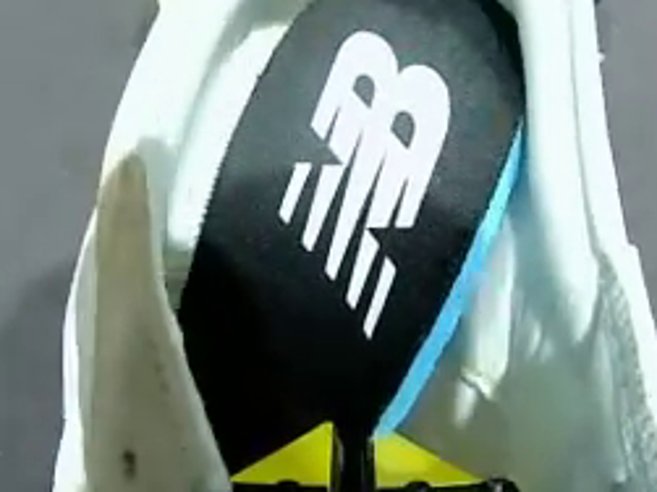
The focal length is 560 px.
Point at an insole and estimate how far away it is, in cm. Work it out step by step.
Pixel: (372, 163)
Edge pixels: (219, 176), (475, 276)
Apparent size = sqrt((475 - 219)^2 + (276 - 176)^2) = 275 px
True size: about 5.4 cm
Distance from the camera = focal length * true size / apparent size = 560 * 5.4 / 275 = 11.0 cm
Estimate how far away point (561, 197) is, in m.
0.090
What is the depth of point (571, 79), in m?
0.089
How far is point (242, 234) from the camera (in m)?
0.106
